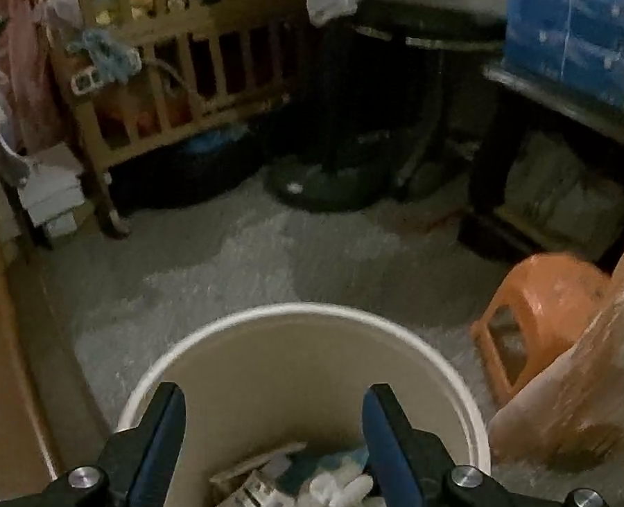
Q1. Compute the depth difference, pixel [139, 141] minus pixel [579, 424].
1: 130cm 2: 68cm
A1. 2

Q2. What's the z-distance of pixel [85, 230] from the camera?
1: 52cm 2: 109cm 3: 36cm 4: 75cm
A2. 2

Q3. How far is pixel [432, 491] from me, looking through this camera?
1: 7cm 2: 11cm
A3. 1

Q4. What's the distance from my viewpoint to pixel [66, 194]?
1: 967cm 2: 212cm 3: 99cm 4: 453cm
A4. 3

